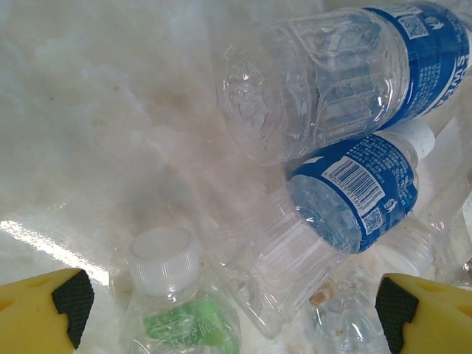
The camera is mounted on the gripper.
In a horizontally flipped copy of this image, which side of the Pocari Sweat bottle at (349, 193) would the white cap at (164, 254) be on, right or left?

right

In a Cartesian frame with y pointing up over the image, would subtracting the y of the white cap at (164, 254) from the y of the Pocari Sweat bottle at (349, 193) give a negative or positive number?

positive

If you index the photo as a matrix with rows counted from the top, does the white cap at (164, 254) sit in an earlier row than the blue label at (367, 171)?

no

